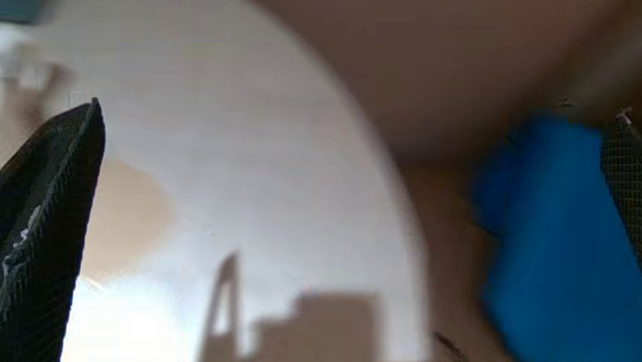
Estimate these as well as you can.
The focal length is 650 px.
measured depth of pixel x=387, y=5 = 58.8 cm.
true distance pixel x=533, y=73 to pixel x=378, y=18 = 19.4 cm.
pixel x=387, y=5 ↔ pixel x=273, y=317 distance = 32.7 cm.
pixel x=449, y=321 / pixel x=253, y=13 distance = 39.3 cm.
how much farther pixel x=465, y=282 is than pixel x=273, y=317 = 33.3 cm.
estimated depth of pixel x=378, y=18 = 60.7 cm.
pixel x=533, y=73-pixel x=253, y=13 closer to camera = Pixel x=253, y=13.
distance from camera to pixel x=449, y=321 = 69.3 cm.
